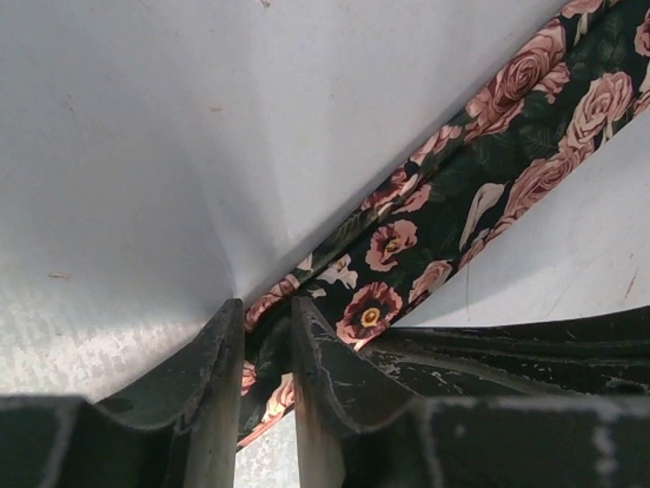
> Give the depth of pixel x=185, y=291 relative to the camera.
0.135 m
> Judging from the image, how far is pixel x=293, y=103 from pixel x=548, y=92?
0.084 m
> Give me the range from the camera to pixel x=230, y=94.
0.117 m
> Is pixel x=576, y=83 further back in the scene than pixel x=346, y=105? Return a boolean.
True
